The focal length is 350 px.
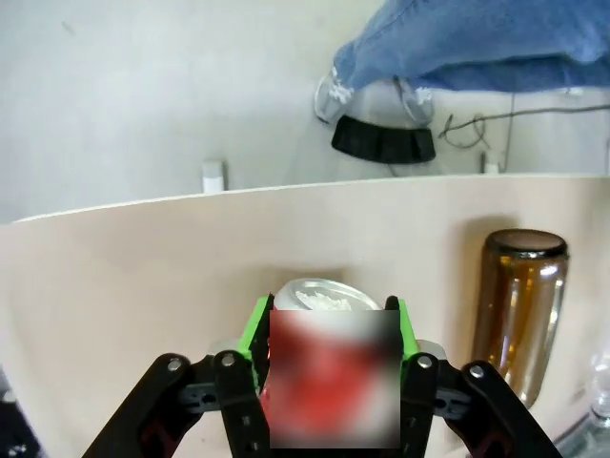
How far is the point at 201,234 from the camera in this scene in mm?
157

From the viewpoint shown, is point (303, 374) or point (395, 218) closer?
point (303, 374)

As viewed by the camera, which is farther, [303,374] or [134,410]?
[303,374]

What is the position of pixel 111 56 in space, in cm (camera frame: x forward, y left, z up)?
(80.3, 56.1, 51.5)

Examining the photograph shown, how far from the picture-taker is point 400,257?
0.590ft

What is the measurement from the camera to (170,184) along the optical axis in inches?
36.30

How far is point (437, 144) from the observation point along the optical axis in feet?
3.60

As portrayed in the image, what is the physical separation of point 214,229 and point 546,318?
0.580 feet

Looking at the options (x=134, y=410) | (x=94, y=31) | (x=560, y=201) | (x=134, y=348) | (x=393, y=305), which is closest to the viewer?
(x=134, y=410)

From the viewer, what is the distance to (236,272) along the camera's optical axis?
16.4cm

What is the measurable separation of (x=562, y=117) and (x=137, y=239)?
1.74 meters

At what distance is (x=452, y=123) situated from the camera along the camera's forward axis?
3.601 feet

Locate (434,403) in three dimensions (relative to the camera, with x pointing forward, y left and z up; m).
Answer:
(0.084, -0.036, -0.047)

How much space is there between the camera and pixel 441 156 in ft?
3.66

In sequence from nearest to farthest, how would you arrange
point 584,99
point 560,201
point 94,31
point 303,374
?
point 303,374 < point 560,201 < point 94,31 < point 584,99

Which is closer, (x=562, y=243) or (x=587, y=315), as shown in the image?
(x=562, y=243)

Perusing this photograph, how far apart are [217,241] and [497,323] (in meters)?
0.15

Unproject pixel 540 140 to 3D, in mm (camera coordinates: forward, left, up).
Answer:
(1214, -1022, 404)

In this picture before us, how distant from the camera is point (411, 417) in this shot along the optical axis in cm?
8.1

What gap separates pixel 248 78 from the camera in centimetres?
90.2

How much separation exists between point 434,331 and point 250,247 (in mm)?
122

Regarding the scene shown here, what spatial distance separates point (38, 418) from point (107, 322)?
0.11m

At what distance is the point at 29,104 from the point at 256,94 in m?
0.74
